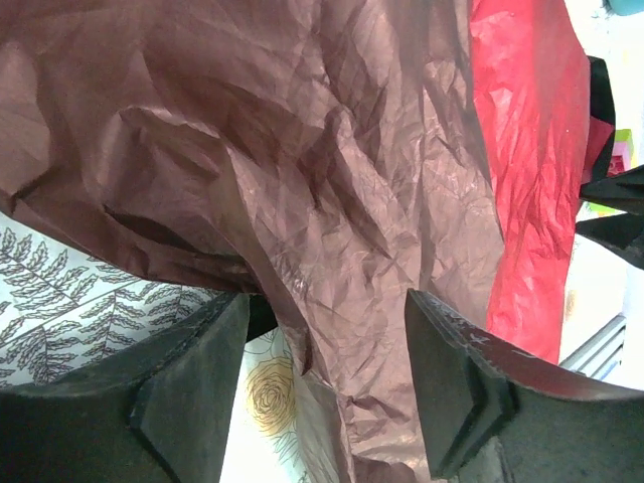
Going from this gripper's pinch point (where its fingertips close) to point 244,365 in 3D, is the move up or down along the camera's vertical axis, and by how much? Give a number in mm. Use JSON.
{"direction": "down", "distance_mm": 33}

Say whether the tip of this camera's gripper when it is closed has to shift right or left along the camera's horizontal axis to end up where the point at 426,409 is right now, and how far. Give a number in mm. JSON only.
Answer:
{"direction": "right", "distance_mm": 26}

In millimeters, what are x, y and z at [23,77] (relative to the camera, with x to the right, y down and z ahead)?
(-70, -38, 103)

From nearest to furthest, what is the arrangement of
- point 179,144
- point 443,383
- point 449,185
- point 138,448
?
point 138,448 → point 443,383 → point 179,144 → point 449,185

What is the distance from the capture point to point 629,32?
1.653 ft

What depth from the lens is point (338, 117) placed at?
0.440ft

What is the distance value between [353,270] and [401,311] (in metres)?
0.040

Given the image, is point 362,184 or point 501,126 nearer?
point 362,184

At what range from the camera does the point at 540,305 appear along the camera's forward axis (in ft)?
1.180

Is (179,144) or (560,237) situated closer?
(179,144)

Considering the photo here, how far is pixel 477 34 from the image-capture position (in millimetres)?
266

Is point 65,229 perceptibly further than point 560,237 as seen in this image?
No

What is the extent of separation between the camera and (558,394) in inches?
2.10

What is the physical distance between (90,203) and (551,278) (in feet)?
1.199

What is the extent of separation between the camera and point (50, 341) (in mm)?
138

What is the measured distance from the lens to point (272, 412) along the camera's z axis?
0.660ft

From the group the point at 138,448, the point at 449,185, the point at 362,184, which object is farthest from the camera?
the point at 449,185

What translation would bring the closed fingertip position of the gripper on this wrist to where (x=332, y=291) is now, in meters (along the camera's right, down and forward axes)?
(0.001, -0.002, 0.009)

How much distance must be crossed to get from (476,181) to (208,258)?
149 millimetres

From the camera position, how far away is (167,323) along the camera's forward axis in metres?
0.163

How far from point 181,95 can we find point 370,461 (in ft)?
0.561

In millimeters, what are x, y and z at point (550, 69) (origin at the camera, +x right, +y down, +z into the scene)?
(174, -130, 321)

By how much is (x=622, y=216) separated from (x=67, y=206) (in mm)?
482

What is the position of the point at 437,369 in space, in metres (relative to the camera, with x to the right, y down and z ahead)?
(0.028, 0.031, 0.103)

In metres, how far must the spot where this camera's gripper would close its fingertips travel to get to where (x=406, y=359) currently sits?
0.068

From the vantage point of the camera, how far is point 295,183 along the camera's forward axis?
0.140 meters

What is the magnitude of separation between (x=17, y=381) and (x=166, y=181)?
0.078 metres
